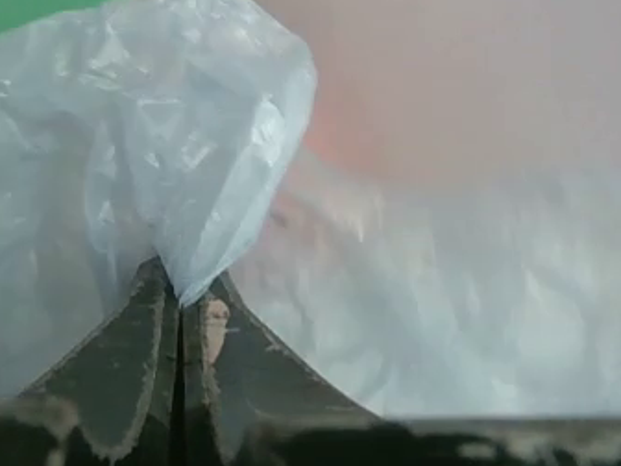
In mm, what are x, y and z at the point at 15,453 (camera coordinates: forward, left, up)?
(32, 12, -9)

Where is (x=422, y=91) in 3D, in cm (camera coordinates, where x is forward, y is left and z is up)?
(98.0, -13.1, 17.1)

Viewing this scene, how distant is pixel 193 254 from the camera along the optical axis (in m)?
0.122

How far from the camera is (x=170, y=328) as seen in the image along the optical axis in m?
0.103

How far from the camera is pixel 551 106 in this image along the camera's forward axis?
89.7 centimetres

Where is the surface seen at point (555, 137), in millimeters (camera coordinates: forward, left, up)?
(896, -258, 104)

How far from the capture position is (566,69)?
2.911ft

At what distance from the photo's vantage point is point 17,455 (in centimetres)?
3.2

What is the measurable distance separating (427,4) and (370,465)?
0.991 metres

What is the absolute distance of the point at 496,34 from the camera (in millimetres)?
928

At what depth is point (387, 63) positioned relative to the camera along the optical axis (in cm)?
100.4

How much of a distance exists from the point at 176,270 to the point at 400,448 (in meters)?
0.094

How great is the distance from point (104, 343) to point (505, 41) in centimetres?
89.0

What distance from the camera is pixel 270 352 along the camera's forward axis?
95mm

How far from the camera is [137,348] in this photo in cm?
9.4
